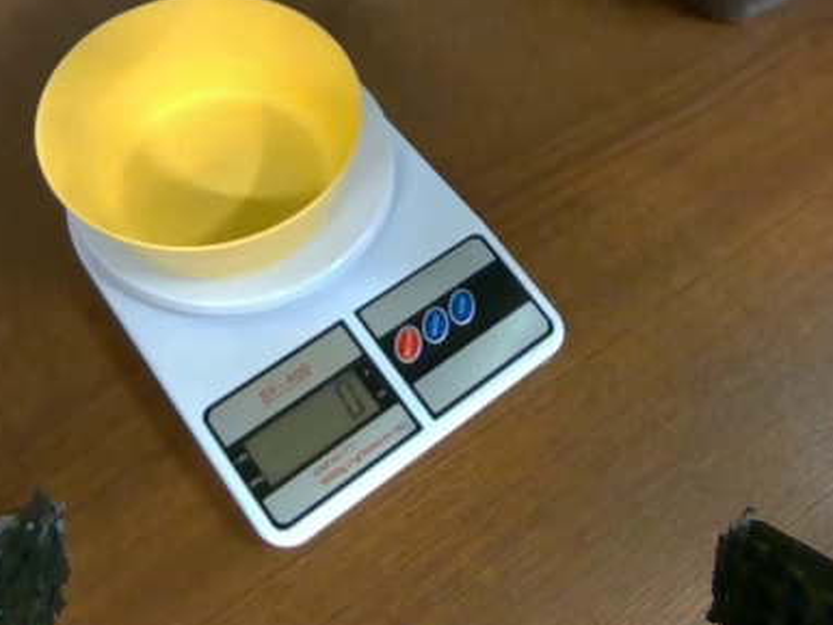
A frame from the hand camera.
1. From the wrist camera view, how far is the scale at (329, 357) from the fingertips in inches?
7.7 inches.
2. For this frame, decide whether the end effector is aligned with the blue TARE button at (459, 303) to within 1.3 inches. (yes/no)
no
3. Compute the lateral displacement of the display at (340, 407) from the center of the fingertips. Give it in inches.
About 0.9 inches left, I think.
4. How far forward along the gripper's axis does the blue TARE button at (459, 303) sit relative to the gripper's fingertips in inches?
It's 7.9 inches.
5. Teleop check — nudging the hand 2.7 inches forward, would it still be short of the display at (340, 407)? (yes/no)
yes
